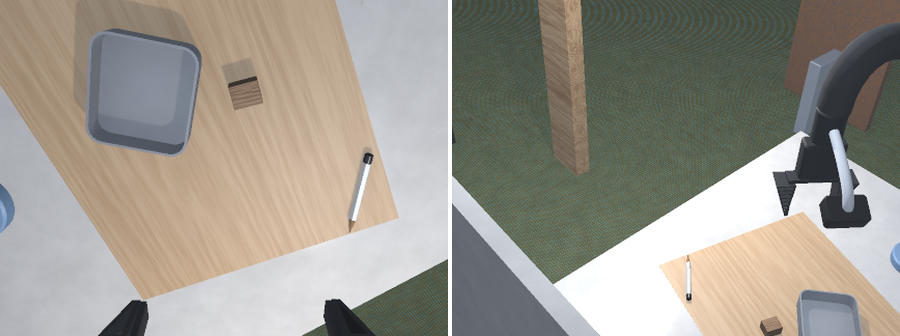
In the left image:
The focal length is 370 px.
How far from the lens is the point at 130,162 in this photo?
450 millimetres

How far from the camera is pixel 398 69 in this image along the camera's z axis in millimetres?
387

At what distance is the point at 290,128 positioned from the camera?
421 mm

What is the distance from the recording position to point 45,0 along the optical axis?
0.375m

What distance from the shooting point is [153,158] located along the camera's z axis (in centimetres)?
44.6

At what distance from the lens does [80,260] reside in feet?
1.699

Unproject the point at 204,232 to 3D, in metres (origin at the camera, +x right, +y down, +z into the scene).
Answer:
(-0.024, 0.084, 0.488)

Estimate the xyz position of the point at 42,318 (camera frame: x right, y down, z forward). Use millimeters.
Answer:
(-266, 220, 567)

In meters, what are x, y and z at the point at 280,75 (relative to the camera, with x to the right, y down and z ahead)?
(0.062, -0.100, 0.396)

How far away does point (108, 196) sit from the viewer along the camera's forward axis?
47.2 cm

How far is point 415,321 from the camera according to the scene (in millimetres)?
1508

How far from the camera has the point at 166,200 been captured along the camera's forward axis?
470mm
